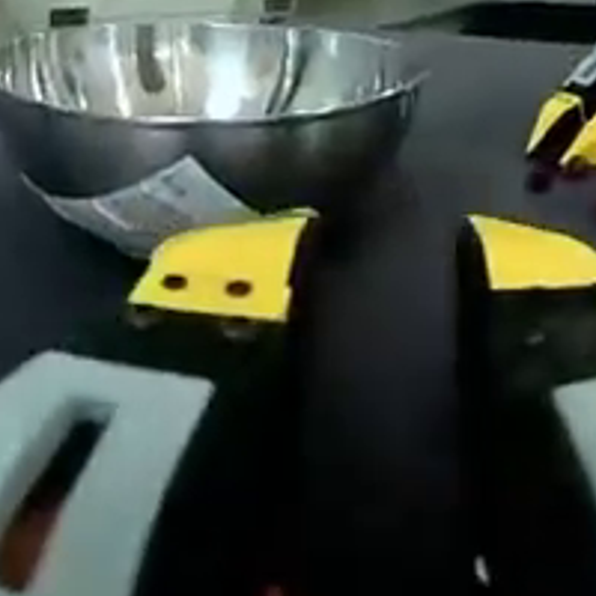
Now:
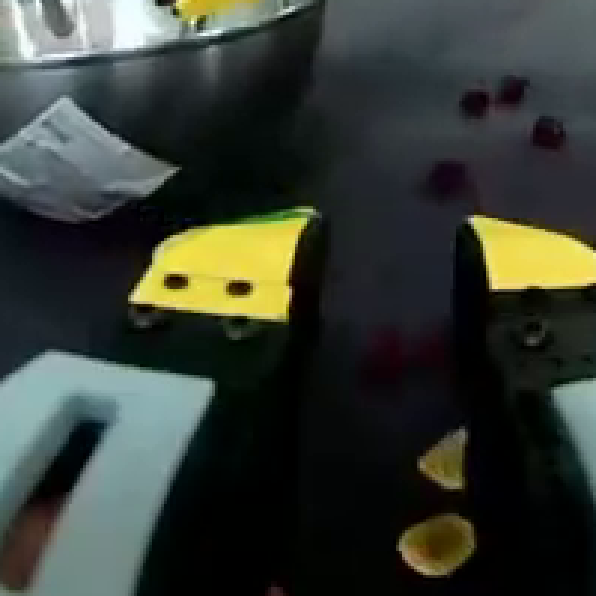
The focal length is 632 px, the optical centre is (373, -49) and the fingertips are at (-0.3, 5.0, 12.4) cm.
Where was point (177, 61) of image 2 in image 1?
[286, 132]
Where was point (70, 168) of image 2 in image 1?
[180, 217]
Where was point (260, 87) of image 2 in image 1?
[360, 158]
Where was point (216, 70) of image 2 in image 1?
[320, 142]
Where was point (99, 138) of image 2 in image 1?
[216, 195]
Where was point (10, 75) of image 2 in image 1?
[116, 129]
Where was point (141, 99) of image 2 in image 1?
[255, 165]
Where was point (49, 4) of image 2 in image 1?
[143, 57]
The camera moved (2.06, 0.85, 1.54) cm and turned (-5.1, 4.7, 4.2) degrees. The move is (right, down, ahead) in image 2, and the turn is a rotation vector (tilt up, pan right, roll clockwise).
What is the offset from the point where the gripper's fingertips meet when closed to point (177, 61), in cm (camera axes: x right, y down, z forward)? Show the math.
In image 1: (286, 132)
Lens distortion: too large to triangulate
Estimated depth ≈ 17.9 cm
Right of the camera ≈ -5.8 cm
Down from the camera ≈ 3.3 cm
From the fingertips = (right, down, depth) - fingertips = (-5.8, 3.3, 17.9) - (-0.3, 5.0, 12.4) = (-5.5, -1.7, 5.5) cm
Would closing now pinch that exact spot? no
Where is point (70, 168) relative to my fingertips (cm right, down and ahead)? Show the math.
In image 1: (180, 217)
Lens distortion: too large to triangulate
Estimated depth ≈ 17.6 cm
Right of the camera ≈ -9.7 cm
Down from the camera ≈ 6.9 cm
From the fingertips = (right, down, depth) - fingertips = (-9.7, 6.9, 17.6) - (-0.3, 5.0, 12.4) = (-9.4, 1.9, 5.2) cm
Would closing now pinch that exact spot? no
